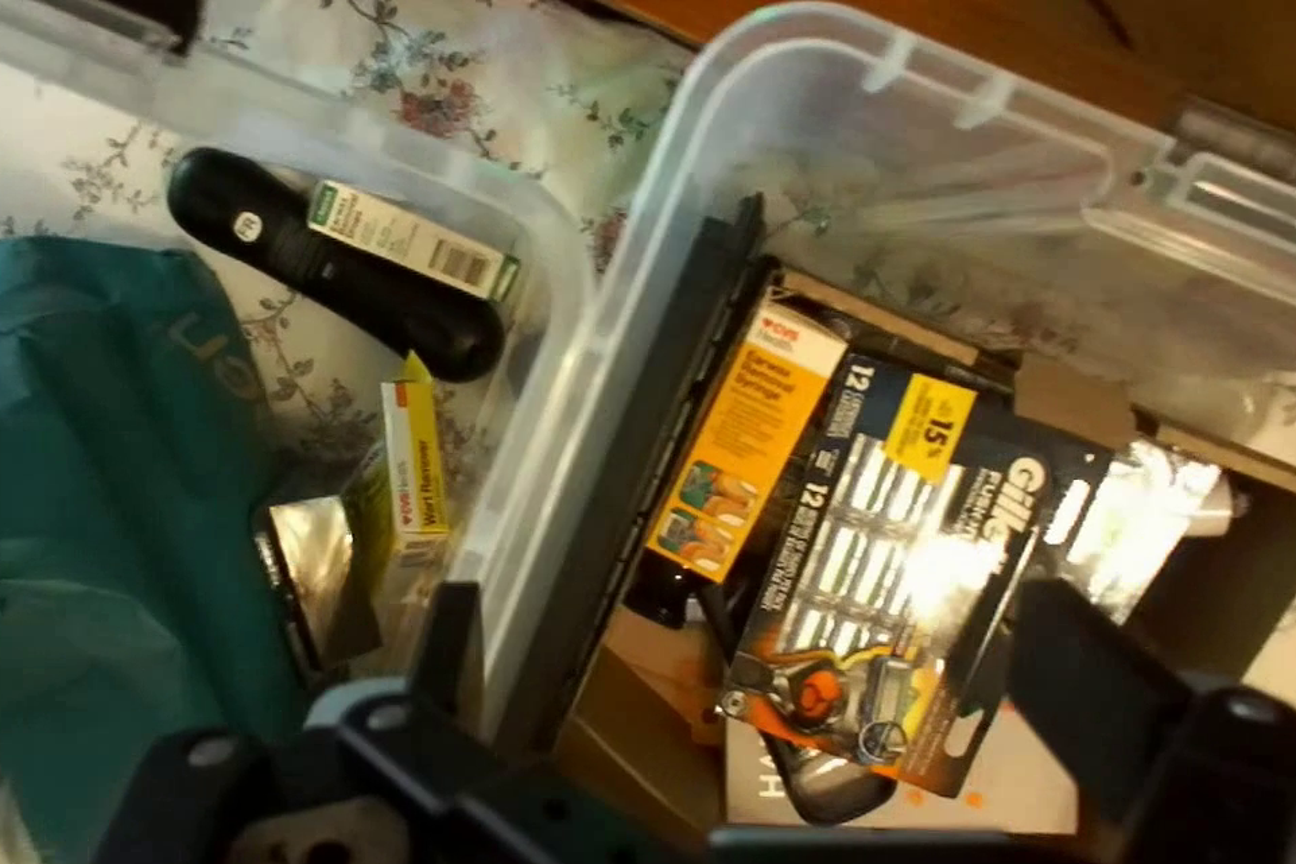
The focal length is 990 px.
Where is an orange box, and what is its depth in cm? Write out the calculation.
Pixel: (748, 438)
Opposite edges: (679, 566), (806, 317)
Span in pixels = sqrt((806 - 679)**2 + (566 - 317)**2) = 280 px
Actual span ~ 13.3 cm
Distance = focal length * actual span / span in pixels = 990 * 13.3 / 280 = 47.0 cm
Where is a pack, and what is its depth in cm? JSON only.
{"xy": [885, 541], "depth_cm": 49.2}
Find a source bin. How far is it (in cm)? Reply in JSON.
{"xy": [993, 115], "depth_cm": 27.8}
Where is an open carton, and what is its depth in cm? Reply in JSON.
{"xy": [1071, 398], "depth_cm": 43.3}
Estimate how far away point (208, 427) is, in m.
0.49
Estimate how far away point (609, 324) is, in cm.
29.2
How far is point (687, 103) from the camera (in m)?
0.27
